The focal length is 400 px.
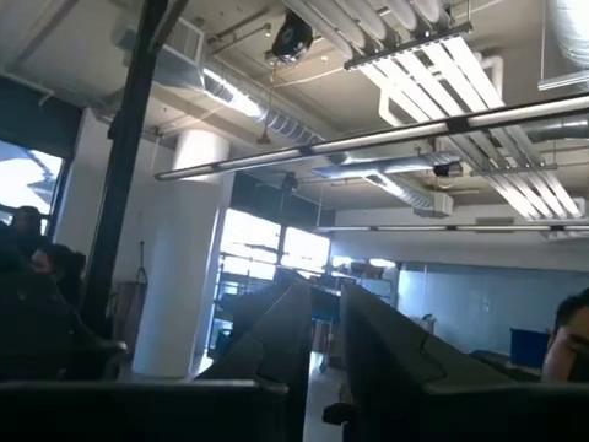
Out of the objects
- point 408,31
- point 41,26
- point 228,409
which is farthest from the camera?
point 41,26

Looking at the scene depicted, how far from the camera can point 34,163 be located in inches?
160.11

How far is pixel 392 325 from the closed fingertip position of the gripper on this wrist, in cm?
3.3

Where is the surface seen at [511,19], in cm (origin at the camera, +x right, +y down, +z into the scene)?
(115.2, -107.3, 210.2)

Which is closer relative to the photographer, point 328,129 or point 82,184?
point 328,129

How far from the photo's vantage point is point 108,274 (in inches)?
25.98

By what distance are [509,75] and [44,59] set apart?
374.1 centimetres

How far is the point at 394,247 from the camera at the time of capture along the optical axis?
5.112 metres

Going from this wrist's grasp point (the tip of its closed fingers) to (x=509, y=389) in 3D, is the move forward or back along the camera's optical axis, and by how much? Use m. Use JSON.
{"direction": "back", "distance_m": 0.072}

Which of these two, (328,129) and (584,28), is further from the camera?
(328,129)

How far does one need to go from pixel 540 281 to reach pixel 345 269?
2250mm

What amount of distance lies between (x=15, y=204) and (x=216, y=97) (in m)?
2.452

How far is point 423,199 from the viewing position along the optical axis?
4.642 meters

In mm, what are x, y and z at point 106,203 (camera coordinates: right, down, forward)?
(-315, -30, 664)

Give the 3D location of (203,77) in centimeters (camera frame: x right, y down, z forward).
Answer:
(-66.7, -104.3, 290.5)

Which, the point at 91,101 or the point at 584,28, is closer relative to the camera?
the point at 584,28

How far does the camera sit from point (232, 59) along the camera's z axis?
3038 mm

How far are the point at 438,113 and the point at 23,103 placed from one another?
3.976m

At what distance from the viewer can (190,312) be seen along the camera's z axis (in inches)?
179.52

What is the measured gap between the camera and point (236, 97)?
10.332 ft

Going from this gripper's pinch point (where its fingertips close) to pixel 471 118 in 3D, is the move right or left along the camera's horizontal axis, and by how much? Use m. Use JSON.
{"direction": "right", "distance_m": 0.932}

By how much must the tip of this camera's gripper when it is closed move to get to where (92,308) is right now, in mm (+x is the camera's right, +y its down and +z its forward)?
(-339, 123, 534)

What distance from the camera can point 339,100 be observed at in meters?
3.337

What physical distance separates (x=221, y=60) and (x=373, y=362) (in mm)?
3265

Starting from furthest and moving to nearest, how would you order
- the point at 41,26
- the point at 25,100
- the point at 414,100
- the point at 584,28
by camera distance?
the point at 25,100 > the point at 41,26 > the point at 414,100 > the point at 584,28

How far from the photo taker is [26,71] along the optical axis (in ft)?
12.206

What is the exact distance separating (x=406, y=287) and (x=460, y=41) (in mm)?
3525
